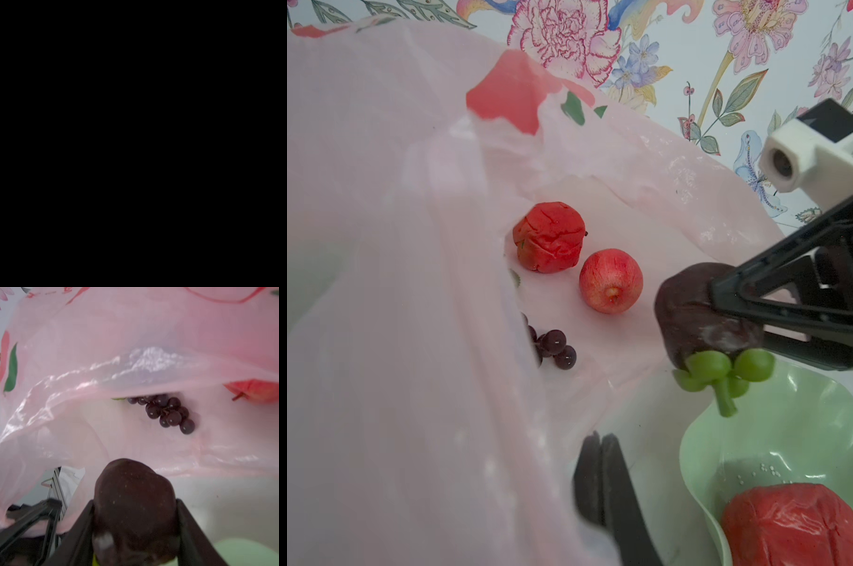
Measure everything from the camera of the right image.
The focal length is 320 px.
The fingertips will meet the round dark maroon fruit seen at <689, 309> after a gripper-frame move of 4.7 cm to the right, 0.1 cm up and 7.5 cm forward.
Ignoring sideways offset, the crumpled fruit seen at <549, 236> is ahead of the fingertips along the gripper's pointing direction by 22.8 cm.
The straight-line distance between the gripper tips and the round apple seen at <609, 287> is 20.8 cm.
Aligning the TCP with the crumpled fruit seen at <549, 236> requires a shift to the left.
